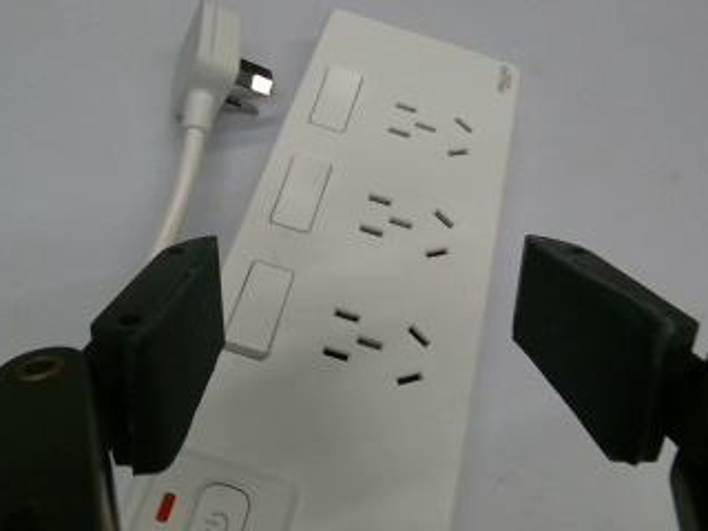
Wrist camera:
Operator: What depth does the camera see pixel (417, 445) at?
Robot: It's about 0.138 meters away.
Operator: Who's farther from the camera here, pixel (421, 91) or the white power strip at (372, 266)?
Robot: My answer is pixel (421, 91).
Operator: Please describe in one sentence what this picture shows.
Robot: A white power strip with three switches and three sets of sockets lies on a pale surface beside its plug, with the dark jaws of a gripper on either side of the view.
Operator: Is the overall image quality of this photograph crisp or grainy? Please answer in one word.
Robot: Grainy
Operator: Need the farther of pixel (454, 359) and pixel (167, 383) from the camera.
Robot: The more distant is pixel (454, 359).
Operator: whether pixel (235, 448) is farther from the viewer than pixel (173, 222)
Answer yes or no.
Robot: no
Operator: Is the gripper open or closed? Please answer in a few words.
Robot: The gripper is open.
